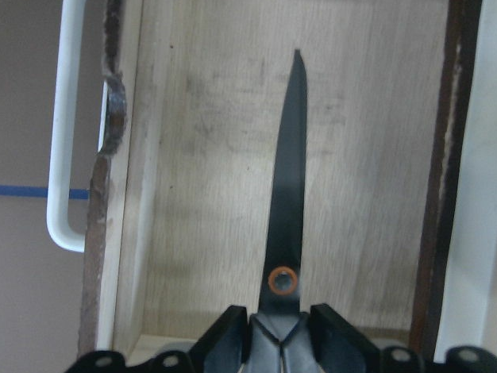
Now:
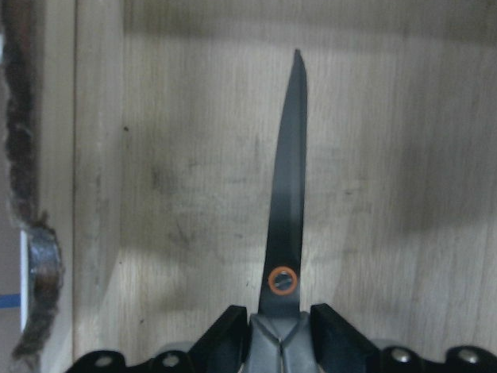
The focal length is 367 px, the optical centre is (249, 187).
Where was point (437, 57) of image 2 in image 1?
[405, 9]
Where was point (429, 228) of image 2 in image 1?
[391, 141]
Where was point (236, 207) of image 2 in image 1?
[244, 110]
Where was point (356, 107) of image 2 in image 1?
[339, 43]
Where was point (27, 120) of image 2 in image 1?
[118, 10]
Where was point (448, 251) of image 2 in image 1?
[404, 161]
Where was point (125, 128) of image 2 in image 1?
[171, 46]
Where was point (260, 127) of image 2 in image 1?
[266, 52]
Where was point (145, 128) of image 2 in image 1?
[184, 47]
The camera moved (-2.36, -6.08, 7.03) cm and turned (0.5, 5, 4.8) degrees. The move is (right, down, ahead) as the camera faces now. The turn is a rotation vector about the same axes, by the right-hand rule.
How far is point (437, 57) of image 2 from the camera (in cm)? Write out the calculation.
Same point in image 1: (405, 9)
Lens distortion: small
Without the rotation = (405, 9) rotated by (-0.5, -5, -4.8) degrees = (353, 8)
Parallax in x = 353 - 437 = -84 px
Pixels from centre = 353 - 249 = 104 px
Depth = (focal length * move right - pixels from centre * move ahead) / parallax = (367 * (-2.36) - 104 * 7.03) / (-84) = (-866.12 - 731.12) / (-84) = -1597.24 / (-84) = 19.0 cm
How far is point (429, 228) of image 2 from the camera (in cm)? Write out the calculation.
Same point in image 1: (391, 141)
Lens distortion: small
Without the rotation = (391, 141) rotated by (-0.5, -5, -4.8) degrees = (351, 135)
Parallax in y = 135 - 228 = -93 px
Pixels from centre = 135 - 187 = -52 px
Depth = (focal length * move down - pixels from centre * move ahead) / parallax = (367 * (-6.08) - (-52) * 7.03) / (-93) = (-2231.36 - (-365.56)) / (-93) = -1865.8 / (-93) = 20.1 cm
